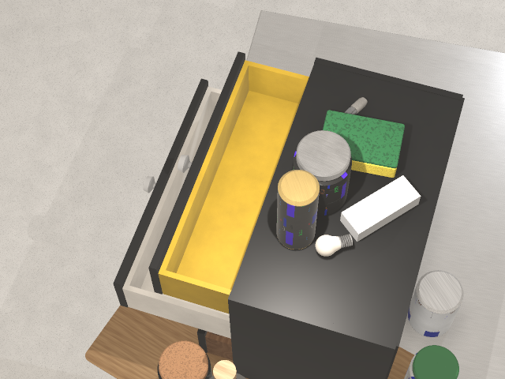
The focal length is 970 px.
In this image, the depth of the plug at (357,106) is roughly 4.7 feet.
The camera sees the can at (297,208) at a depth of 4.0 feet.
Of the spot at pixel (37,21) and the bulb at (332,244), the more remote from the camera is the spot at pixel (37,21).
